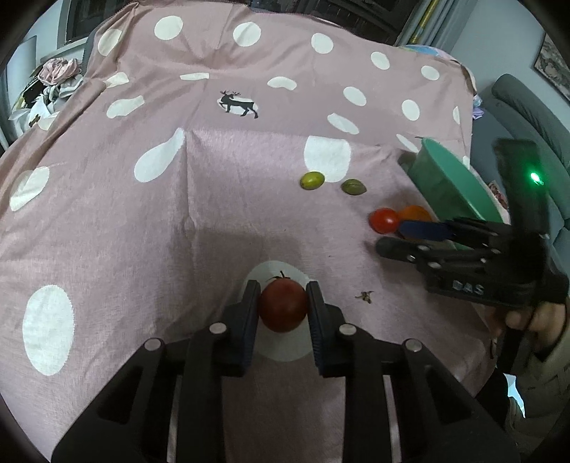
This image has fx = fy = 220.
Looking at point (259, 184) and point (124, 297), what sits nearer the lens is point (124, 297).
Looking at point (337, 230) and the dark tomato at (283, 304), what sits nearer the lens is the dark tomato at (283, 304).
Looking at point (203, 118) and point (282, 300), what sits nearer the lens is point (282, 300).
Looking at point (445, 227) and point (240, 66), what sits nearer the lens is point (445, 227).
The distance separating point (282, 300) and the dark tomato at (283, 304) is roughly 0.2 centimeters.
